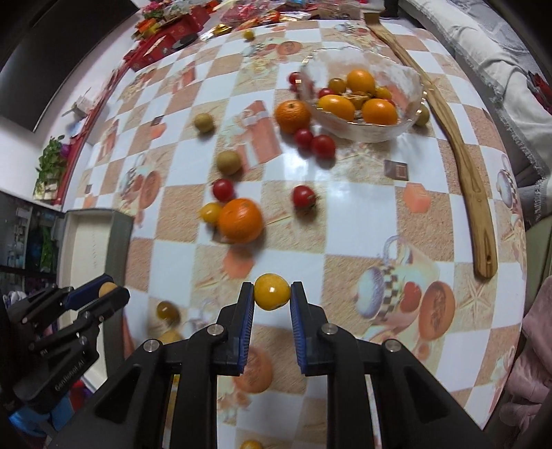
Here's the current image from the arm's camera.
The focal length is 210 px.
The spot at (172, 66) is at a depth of 32.2 cm.
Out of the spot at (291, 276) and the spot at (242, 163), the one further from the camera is the spot at (242, 163).
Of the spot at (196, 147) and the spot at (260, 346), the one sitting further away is the spot at (196, 147).
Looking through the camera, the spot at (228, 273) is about 19.4 cm away.
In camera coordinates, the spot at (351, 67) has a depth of 17.3 cm.
